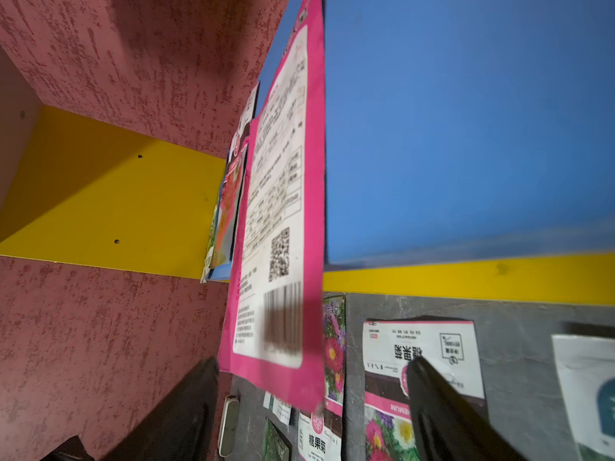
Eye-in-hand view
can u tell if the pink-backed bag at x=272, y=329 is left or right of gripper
Left
